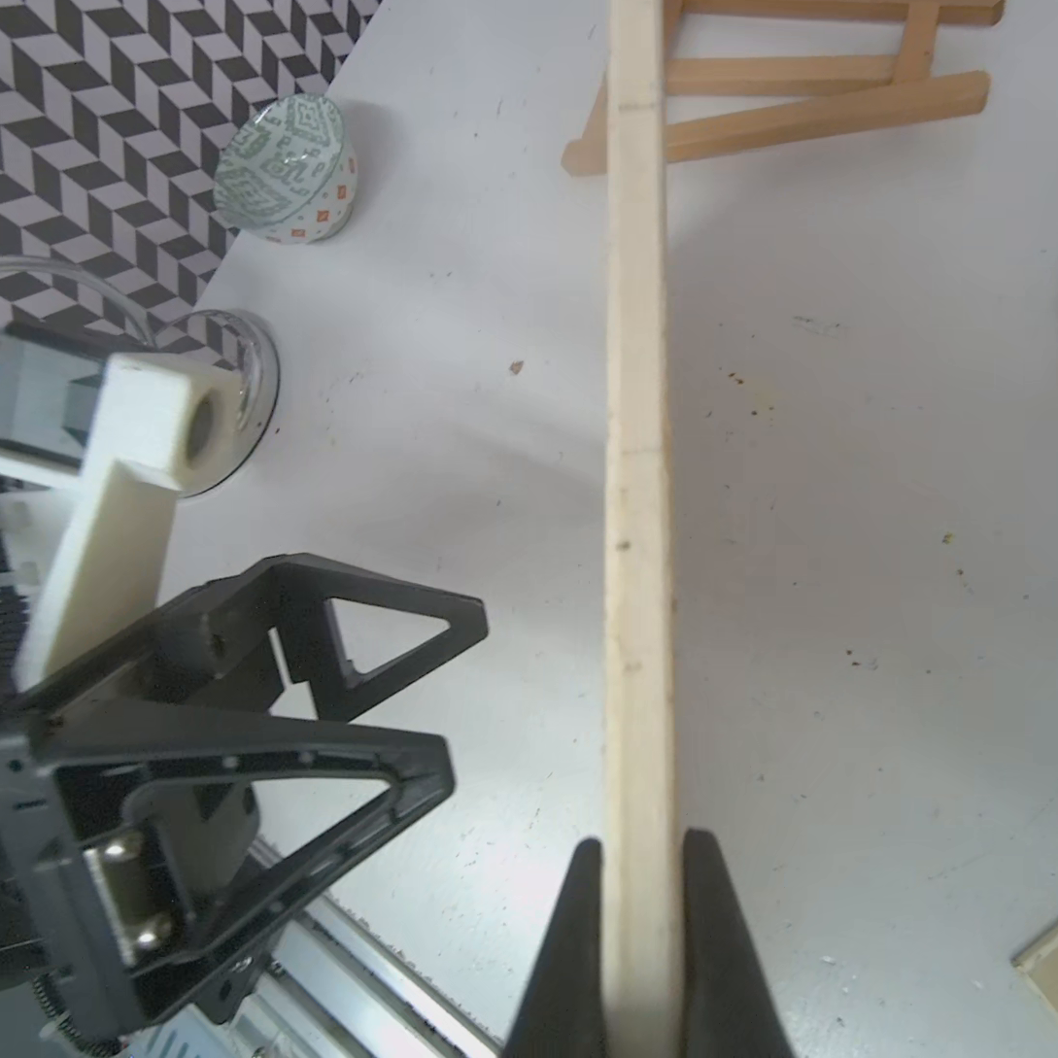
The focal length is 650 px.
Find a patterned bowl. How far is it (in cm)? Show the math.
Position in the image: (290, 165)
Opposite edges: (285, 98), (285, 242)
Size in the image = 242 − 98 = 144 px
Real size ≈ 12.0 cm
Distance = focal length × real size ÷ size in the image = 650 × 12.0 ÷ 144 = 54.2 cm
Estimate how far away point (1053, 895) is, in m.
0.289
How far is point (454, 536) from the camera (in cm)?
41.9
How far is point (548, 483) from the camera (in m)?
0.414
